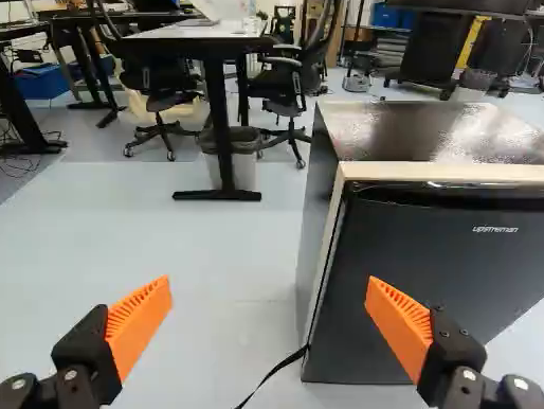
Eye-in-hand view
Input: Calculate the distance from the black fridge near (435, 135) to the point at (67, 39).
Output: 3.7 m
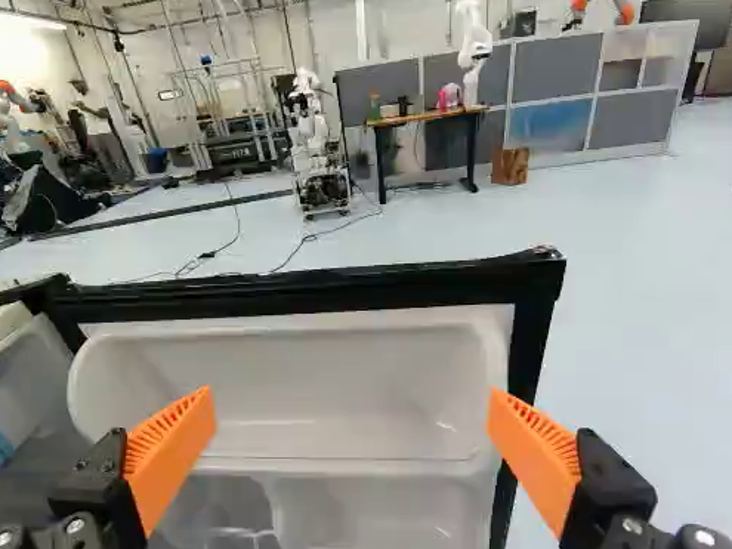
Input: Calculate the distance from the point at (306, 8) to the point at (145, 19).
Output: 3.0 m
